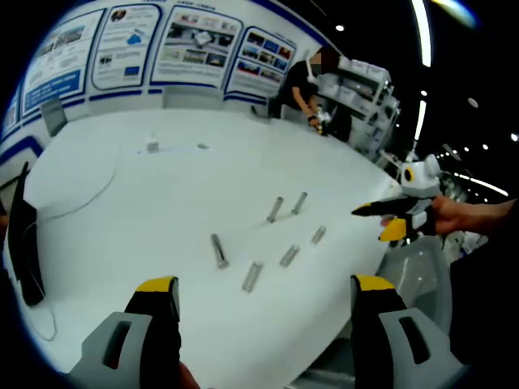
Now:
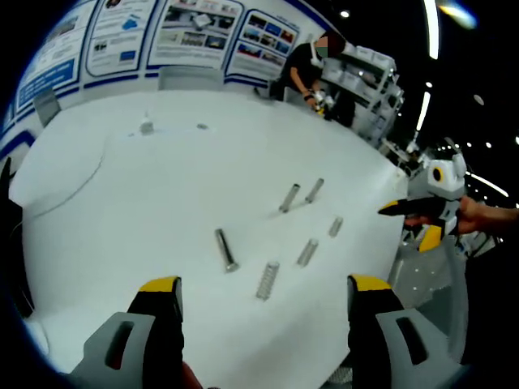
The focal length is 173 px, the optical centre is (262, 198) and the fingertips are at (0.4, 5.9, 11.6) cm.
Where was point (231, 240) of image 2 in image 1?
[223, 243]
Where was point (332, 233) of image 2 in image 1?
[315, 240]
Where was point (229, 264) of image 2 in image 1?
[220, 262]
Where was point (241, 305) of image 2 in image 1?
[229, 297]
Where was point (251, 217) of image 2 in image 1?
[242, 225]
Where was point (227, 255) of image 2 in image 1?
[220, 255]
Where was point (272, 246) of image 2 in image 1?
[260, 249]
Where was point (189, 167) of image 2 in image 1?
[190, 183]
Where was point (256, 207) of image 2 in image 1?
[247, 217]
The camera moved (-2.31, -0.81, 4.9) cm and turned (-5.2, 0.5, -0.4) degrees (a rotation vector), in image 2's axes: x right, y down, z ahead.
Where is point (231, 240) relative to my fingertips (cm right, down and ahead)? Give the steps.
Same point in image 1: (223, 243)
Lens distortion: too large to triangulate
Depth ≈ 22.5 cm
Right of the camera ≈ -4.2 cm
Down from the camera ≈ 5.7 cm
Offset = (right, down, depth) − fingertips = (-4.2, 5.7, 22.5) − (0.4, 5.9, 11.6) = (-4.6, -0.2, 10.9) cm
If I closed now, would that point be between the fingertips? no
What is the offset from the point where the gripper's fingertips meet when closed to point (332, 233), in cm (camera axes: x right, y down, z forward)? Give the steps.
Same point in image 1: (315, 240)
Lens distortion: too large to triangulate
Depth ≈ 29.4 cm
Right of the camera ≈ 12.9 cm
Down from the camera ≈ 6.5 cm
Offset = (right, down, depth) − fingertips = (12.9, 6.5, 29.4) − (0.4, 5.9, 11.6) = (12.5, 0.6, 17.8) cm
If I closed now, would that point be between the fingertips? no
